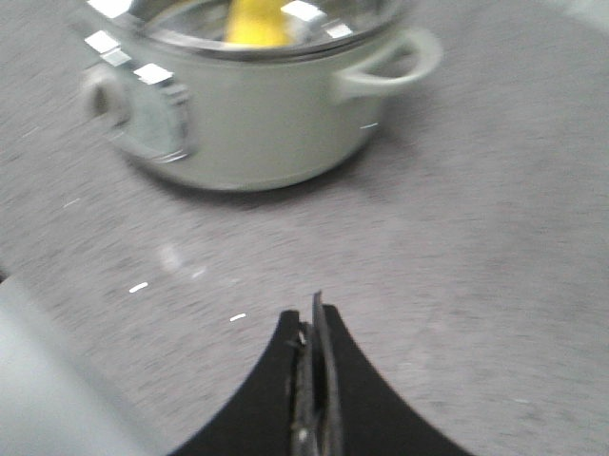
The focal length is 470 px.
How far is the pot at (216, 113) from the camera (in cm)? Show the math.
Real size ≈ 19.4 cm
Opposite edges: (84, 95), (391, 95)
Apparent size = 391 − 84 = 307 px
Depth = focal length × real size ÷ apparent size = 470 × 19.4 ÷ 307 = 29.7 cm
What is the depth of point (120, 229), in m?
0.35
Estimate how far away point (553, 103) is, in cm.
49.0
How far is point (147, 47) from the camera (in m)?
0.27
